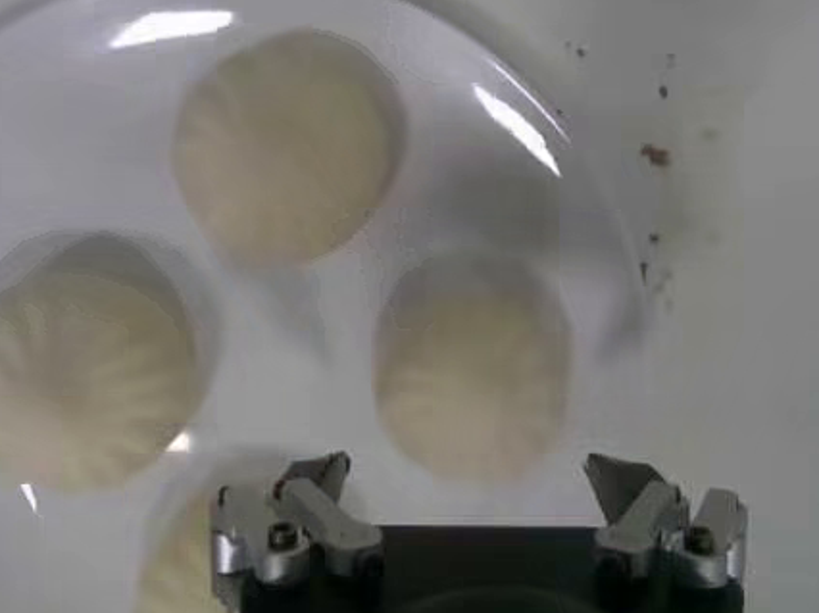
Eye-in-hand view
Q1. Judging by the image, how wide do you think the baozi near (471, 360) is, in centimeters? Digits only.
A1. 8.5

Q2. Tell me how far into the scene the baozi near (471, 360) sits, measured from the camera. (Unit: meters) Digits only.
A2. 0.274

